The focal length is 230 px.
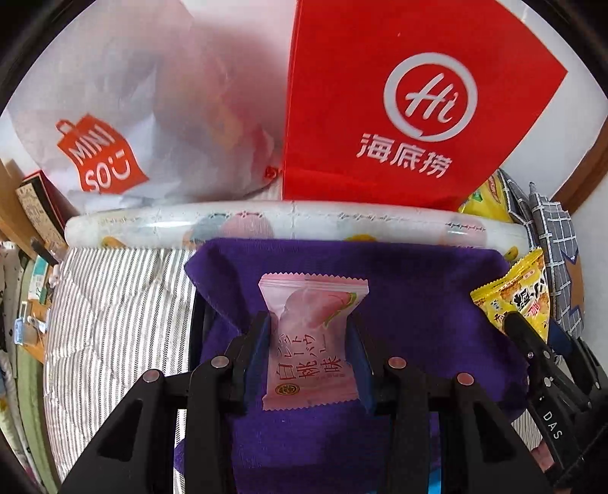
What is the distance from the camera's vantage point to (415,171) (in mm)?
203

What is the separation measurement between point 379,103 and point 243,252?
16.3cm

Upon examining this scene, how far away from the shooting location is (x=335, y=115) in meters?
0.161

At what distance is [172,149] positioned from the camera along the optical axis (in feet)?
0.463

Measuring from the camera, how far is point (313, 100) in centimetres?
14.8

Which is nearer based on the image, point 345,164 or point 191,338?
point 191,338

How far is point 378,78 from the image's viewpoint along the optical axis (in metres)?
0.128

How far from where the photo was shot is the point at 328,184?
0.748 feet

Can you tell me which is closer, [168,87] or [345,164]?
[168,87]

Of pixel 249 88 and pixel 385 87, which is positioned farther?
pixel 249 88

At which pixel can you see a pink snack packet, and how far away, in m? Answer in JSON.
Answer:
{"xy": [314, 342], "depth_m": 0.104}

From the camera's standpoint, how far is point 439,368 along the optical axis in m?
0.183

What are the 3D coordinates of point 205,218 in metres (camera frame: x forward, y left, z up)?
(0.180, 0.087, 0.033)

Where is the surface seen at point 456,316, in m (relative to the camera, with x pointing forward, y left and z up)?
(0.211, -0.159, -0.062)

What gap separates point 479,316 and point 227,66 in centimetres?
37.6

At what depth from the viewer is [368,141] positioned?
0.598ft

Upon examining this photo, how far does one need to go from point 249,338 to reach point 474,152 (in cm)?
24.4

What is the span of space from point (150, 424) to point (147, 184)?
0.616 feet

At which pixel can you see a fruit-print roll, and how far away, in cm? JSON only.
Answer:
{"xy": [296, 220], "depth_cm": 19.1}

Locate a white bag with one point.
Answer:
(125, 114)
